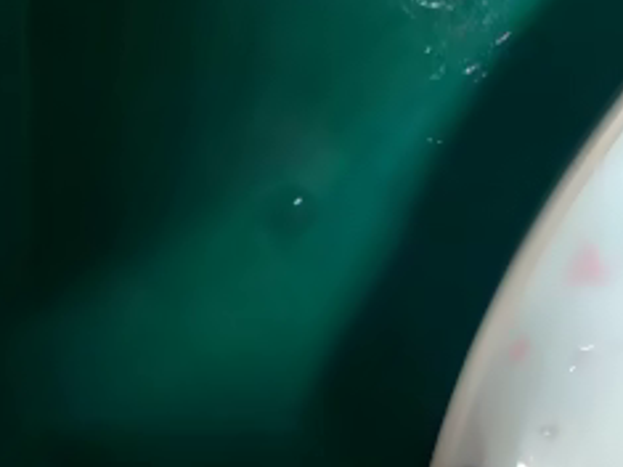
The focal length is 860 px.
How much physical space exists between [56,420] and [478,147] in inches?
2.04

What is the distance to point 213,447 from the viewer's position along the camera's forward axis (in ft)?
0.315

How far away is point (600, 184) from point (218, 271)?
40 mm

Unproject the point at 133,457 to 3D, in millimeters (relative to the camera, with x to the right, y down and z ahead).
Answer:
(-18, 24, 96)

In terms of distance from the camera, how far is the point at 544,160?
3.42 inches

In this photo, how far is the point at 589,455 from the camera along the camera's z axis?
0.098 meters

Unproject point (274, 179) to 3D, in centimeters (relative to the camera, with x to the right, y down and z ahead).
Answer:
(-0.3, -0.5, 8.6)

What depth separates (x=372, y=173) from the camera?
86 mm

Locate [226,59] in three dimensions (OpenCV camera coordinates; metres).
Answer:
(-0.008, -0.016, 0.082)

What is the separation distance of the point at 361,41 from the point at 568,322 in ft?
0.124

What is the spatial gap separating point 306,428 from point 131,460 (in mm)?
19

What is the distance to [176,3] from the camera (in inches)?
3.16

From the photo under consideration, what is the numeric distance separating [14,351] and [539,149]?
0.057 metres

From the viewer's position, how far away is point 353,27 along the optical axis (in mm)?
81

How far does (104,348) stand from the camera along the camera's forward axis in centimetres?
9.2

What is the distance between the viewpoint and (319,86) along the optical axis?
83mm

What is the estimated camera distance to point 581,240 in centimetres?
8.9

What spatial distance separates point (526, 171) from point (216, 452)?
4.5 cm
